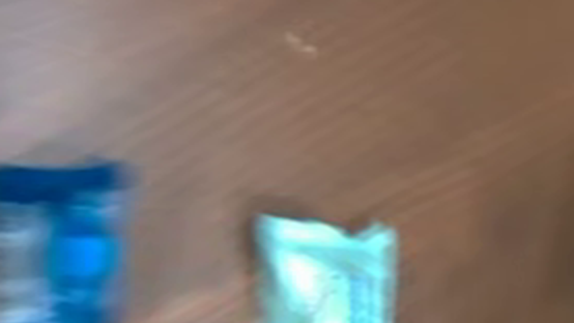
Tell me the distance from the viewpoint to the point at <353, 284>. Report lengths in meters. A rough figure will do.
0.37
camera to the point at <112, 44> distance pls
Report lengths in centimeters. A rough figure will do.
33
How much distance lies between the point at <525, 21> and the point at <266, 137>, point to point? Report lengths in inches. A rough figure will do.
8
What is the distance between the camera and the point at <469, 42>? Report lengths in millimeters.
416
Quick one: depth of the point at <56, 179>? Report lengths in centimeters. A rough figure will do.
31
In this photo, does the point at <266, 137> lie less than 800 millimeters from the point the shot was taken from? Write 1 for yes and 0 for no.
1
